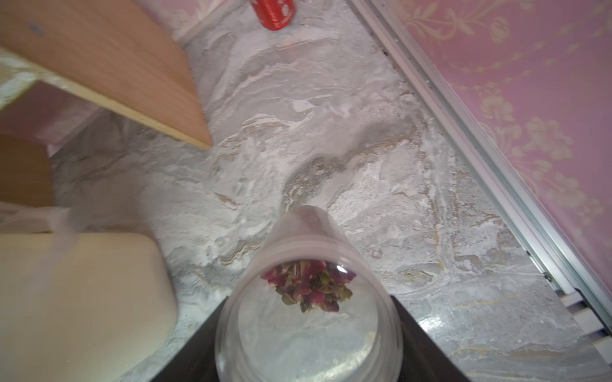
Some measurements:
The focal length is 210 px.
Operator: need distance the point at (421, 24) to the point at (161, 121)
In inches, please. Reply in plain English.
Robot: It comes to 15.4 in.
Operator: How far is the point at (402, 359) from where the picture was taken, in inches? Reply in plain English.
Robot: The camera is 2.9 in from the point at (402, 359).
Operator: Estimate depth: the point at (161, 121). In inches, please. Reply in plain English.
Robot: Looks like 10.8 in.
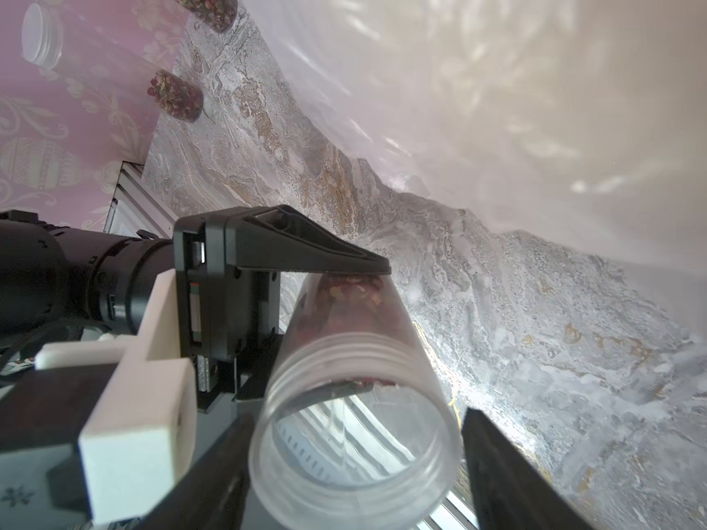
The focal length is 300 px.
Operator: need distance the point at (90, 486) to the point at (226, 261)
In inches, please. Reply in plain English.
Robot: It comes to 3.3 in.
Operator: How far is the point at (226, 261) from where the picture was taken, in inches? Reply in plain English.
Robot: The camera is 5.6 in from the point at (226, 261).
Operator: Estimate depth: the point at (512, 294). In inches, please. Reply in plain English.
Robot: Looks like 10.8 in.
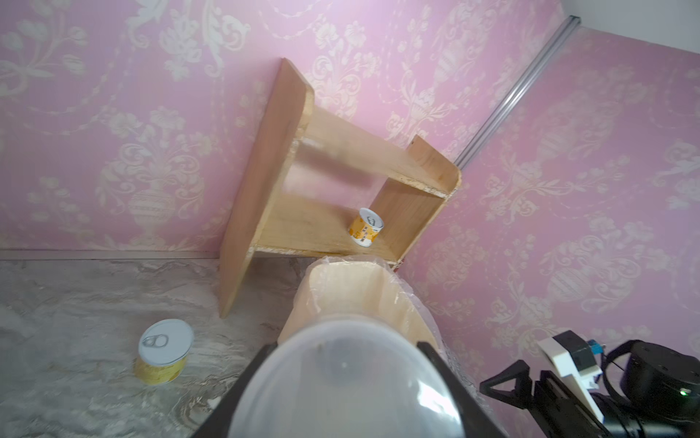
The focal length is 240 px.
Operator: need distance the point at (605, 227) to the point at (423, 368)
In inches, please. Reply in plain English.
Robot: It comes to 34.4 in.
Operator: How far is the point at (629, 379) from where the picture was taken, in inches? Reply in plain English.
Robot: The camera is 12.1 in from the point at (629, 379).
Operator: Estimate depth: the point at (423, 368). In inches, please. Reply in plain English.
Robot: Looks like 3.0 in.
